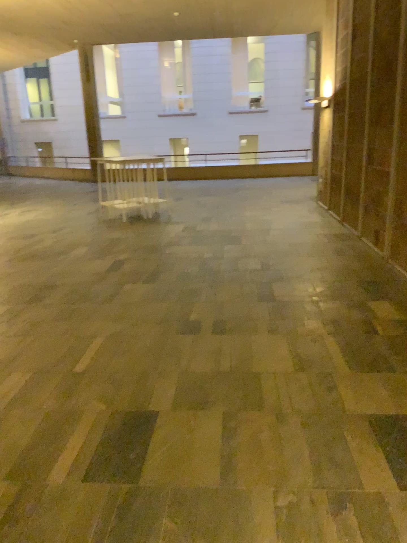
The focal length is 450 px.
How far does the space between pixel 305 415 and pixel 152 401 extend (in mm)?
914

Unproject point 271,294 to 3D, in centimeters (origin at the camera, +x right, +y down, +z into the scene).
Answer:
(69, 29, 453)

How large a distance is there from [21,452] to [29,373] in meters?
0.87

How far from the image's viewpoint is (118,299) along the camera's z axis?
4.55m

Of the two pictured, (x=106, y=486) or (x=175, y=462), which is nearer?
(x=106, y=486)

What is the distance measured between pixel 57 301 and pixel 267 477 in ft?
10.00

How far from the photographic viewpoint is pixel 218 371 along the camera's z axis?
3.11m

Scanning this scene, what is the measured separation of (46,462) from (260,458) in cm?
107

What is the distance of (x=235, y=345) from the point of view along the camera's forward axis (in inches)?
137

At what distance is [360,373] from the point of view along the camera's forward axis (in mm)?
3016

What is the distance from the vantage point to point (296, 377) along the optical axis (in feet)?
9.82

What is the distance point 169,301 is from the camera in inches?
176

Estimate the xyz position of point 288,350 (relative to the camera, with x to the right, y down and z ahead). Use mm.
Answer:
(639, 630, 3383)

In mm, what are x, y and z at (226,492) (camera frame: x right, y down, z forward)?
(109, 1020, 2041)

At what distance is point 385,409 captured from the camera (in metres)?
2.62

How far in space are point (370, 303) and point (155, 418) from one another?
2.46 m

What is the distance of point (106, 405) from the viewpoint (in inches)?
108

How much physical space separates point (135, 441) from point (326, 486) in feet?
3.24

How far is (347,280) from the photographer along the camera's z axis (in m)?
4.82
